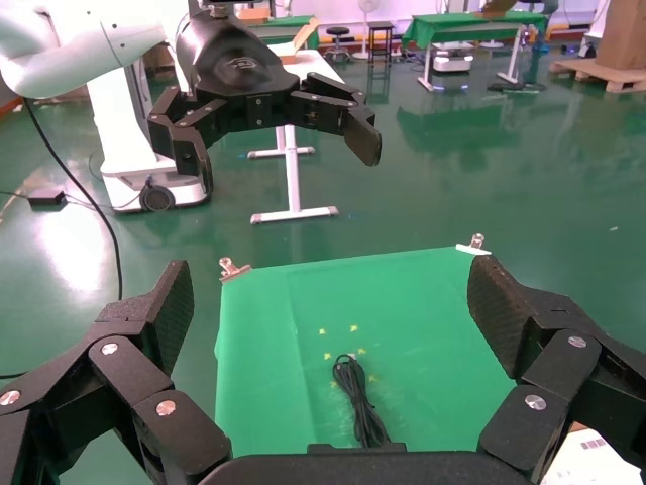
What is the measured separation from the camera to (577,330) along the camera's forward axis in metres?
0.107

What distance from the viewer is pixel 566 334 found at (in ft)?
0.345

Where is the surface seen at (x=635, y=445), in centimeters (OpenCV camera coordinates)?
(6.7, 4.4, 9.7)

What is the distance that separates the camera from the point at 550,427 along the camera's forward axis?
0.076 metres

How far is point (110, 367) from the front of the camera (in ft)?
0.304

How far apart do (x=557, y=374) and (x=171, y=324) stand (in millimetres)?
97

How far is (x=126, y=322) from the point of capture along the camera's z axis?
0.110m

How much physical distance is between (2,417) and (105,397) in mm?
20

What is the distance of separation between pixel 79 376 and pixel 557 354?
0.106 metres

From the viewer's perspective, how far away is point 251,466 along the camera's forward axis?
0.219 ft

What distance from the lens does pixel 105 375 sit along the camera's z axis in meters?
0.091

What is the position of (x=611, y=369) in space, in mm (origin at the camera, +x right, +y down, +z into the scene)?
(65, 29, 101)

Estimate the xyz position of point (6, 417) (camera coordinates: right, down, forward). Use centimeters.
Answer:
(-5.9, 3.3, 7.8)

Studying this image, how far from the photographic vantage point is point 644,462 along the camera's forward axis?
0.094 meters

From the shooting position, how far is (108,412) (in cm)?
9.7
